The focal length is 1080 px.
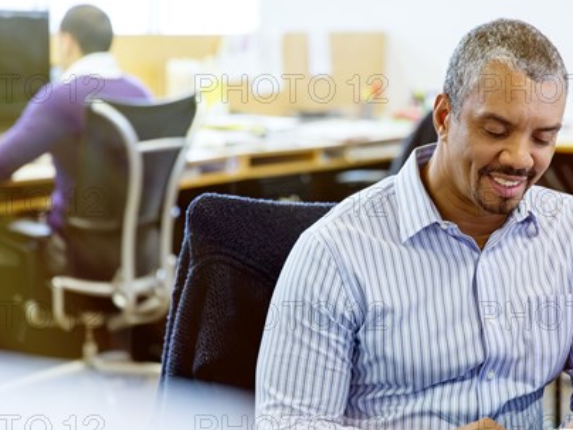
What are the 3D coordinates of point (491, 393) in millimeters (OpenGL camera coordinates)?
(247, -216, -1285)

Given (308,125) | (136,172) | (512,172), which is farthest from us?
(308,125)

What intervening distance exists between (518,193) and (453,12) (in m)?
2.45

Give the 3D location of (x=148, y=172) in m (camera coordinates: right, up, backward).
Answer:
(-0.36, 0.11, -2.81)

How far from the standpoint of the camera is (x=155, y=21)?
5.15 m

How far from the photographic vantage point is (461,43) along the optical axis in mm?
1243

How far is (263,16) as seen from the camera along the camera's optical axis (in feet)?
16.2

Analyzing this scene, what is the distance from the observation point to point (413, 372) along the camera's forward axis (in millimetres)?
1273

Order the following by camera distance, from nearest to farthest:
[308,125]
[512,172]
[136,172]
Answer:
[512,172] < [136,172] < [308,125]

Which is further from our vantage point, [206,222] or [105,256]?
[105,256]

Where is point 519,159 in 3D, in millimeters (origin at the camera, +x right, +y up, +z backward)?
(258, 61, -1182)

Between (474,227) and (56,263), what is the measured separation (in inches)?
71.9

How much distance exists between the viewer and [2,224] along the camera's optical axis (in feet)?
10.1

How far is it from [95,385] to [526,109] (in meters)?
2.23

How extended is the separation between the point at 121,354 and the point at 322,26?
1994 mm

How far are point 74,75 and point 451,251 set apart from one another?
1893 mm

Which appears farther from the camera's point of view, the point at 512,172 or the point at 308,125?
the point at 308,125

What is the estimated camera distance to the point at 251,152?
3.47 metres

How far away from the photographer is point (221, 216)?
4.23 feet

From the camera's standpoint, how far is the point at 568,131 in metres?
3.68

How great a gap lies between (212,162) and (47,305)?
72 centimetres

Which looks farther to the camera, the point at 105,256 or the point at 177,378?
the point at 105,256

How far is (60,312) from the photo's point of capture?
2904 mm
